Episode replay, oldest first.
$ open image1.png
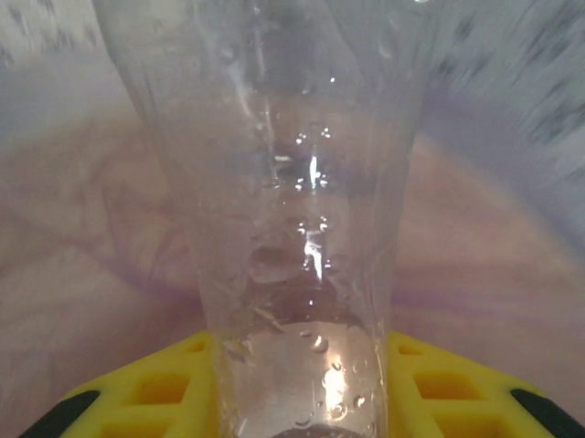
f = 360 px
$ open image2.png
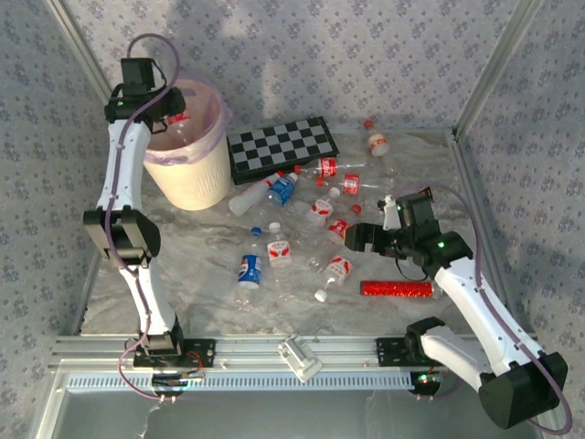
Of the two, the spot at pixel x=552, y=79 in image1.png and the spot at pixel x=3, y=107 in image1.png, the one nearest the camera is the spot at pixel x=552, y=79 in image1.png.
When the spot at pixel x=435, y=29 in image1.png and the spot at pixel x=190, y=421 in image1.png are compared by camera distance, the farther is the spot at pixel x=435, y=29 in image1.png.
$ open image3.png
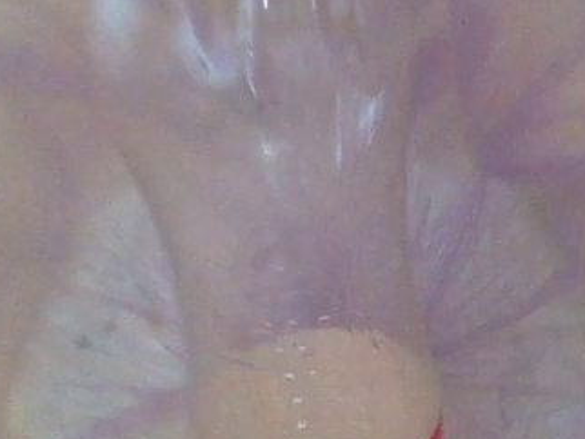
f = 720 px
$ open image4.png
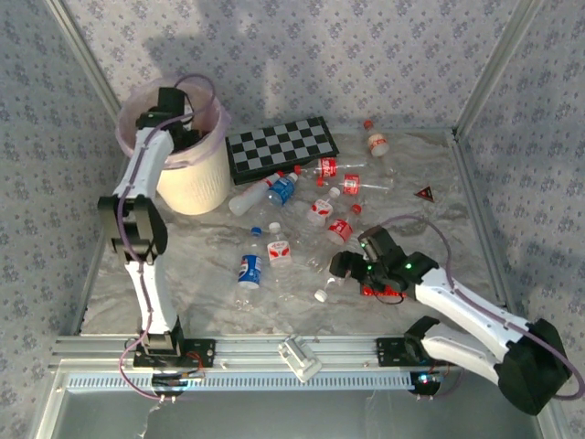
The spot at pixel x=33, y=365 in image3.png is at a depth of 27.7 cm.
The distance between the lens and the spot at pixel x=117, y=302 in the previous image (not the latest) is 27.6 cm.
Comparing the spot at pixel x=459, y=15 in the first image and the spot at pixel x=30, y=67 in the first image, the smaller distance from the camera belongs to the spot at pixel x=459, y=15 in the first image.
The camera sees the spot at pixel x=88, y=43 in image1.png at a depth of 28.6 cm.
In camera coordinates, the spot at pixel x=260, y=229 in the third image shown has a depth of 26.3 cm.
